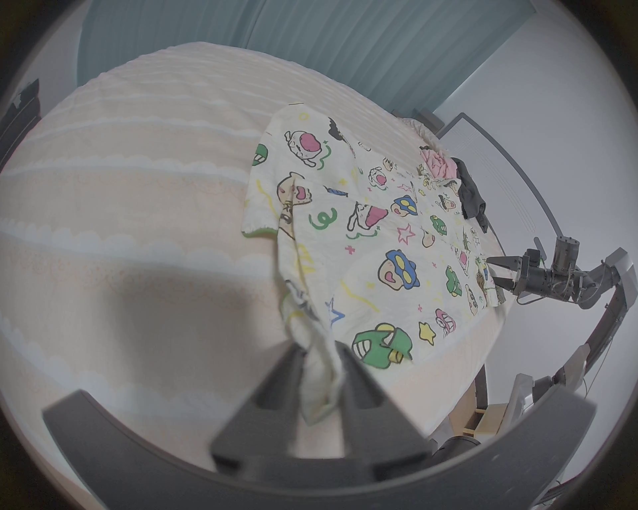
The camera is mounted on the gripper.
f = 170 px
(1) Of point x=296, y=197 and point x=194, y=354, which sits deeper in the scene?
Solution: Point x=296, y=197.
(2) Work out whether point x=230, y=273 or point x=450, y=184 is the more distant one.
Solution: Point x=450, y=184.
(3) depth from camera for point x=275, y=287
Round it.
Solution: 10 cm.
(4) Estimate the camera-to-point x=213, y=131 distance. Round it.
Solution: 14 cm.
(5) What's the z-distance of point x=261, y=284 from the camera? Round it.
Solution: 10 cm.
